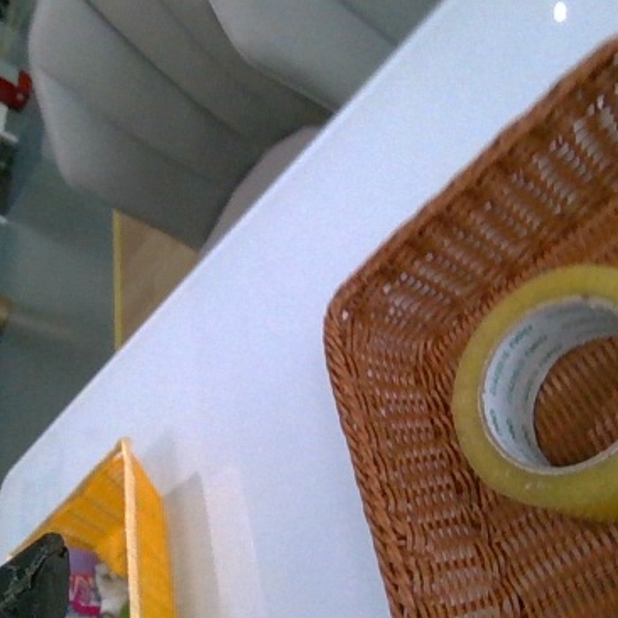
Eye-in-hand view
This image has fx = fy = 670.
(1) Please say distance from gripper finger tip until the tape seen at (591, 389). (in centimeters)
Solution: 28.0
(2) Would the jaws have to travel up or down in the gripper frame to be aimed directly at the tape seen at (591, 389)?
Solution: down
